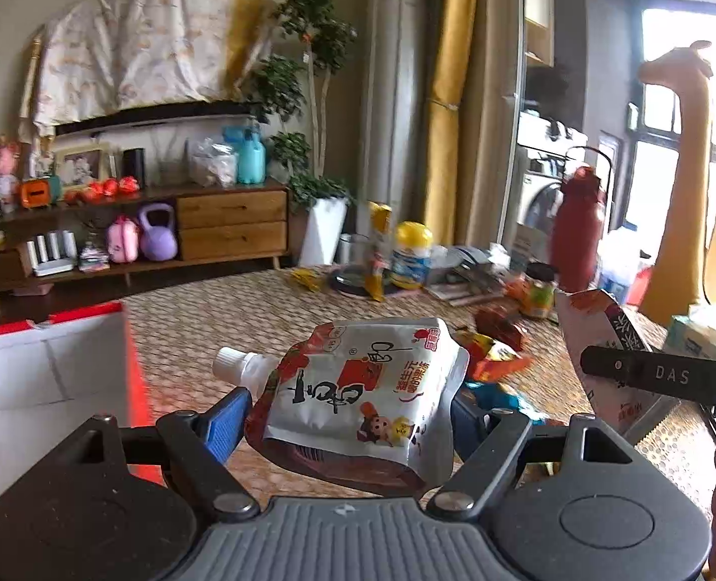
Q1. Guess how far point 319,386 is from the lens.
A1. about 12.5 cm

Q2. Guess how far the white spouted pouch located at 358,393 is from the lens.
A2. about 12.1 cm

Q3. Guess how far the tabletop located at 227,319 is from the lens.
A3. about 51.2 cm

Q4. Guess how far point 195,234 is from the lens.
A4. about 152.4 cm

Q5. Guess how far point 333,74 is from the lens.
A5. about 161.8 cm

